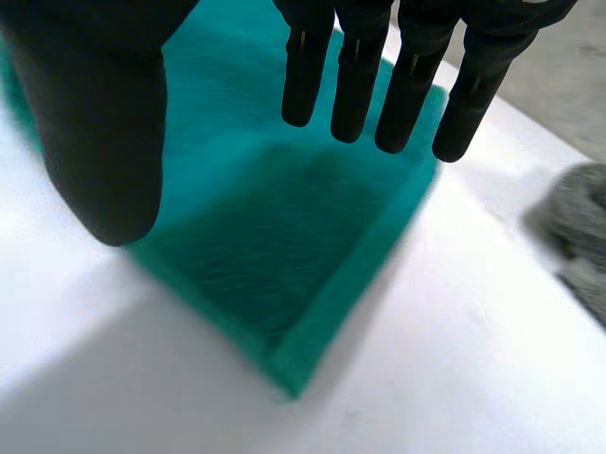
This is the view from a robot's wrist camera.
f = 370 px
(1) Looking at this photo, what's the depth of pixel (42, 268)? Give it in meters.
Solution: Roughly 0.119 m from the viewpoint.
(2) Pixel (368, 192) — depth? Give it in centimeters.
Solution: It's roughly 22.3 cm from the lens.
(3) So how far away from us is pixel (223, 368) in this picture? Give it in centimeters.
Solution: 12.1 cm or so.
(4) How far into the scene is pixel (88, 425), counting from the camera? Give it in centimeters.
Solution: Estimated at 9.7 cm.
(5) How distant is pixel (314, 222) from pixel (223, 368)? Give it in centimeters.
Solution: Estimated: 8.6 cm.
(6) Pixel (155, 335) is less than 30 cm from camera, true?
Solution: Yes
